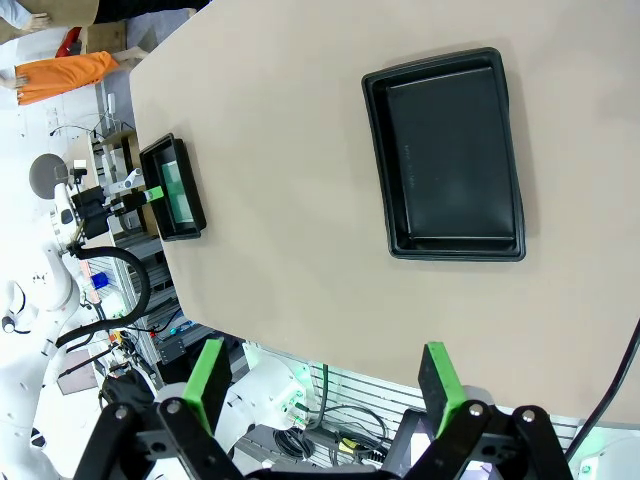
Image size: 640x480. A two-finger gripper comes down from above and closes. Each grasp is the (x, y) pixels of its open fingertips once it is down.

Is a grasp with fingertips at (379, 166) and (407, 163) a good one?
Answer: Yes

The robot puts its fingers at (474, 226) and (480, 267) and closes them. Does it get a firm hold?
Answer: Yes

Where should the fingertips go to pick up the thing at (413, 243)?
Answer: [[371, 159], [412, 146]]

